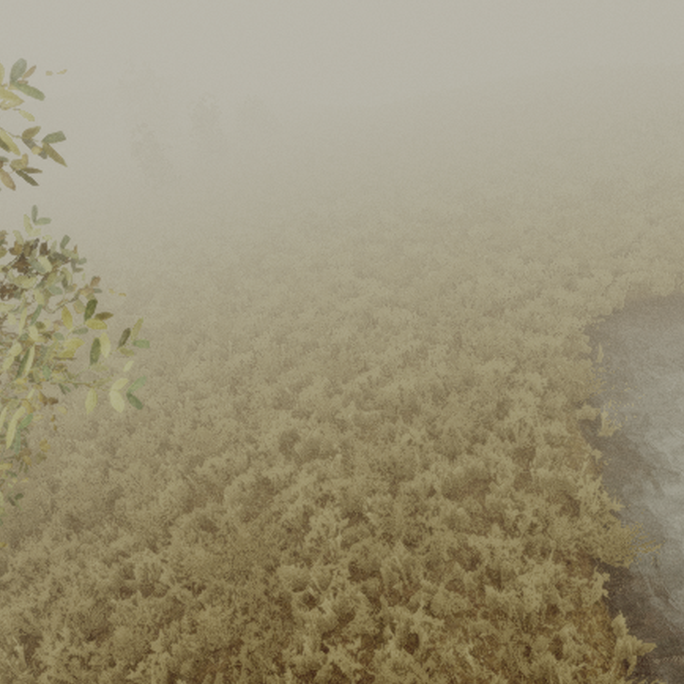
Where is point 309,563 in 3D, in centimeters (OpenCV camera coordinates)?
(-43, 276, 655)

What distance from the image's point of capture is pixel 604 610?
5.65 metres

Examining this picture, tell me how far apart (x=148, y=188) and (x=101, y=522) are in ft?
79.8

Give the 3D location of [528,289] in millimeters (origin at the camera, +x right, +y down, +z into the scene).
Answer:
(4017, -1192, 11146)

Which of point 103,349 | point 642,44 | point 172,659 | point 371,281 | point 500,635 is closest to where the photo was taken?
point 103,349

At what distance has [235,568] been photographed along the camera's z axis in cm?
622

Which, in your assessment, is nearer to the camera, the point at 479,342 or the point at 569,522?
the point at 569,522

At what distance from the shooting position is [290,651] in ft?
18.6

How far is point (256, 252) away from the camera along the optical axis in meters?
15.1

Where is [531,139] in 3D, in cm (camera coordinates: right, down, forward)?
(855, -927, 2283)

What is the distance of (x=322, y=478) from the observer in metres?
7.66

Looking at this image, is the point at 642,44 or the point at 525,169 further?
the point at 642,44

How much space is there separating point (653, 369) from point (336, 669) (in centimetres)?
692

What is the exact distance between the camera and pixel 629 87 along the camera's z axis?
94.9 ft

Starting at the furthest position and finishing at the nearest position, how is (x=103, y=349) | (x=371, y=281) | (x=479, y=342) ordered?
(x=371, y=281) → (x=479, y=342) → (x=103, y=349)

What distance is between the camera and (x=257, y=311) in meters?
12.3

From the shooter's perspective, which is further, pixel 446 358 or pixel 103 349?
pixel 446 358

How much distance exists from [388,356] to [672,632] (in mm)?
5861

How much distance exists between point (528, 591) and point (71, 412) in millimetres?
8224

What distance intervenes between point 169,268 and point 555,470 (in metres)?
12.7

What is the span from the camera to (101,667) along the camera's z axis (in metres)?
5.62
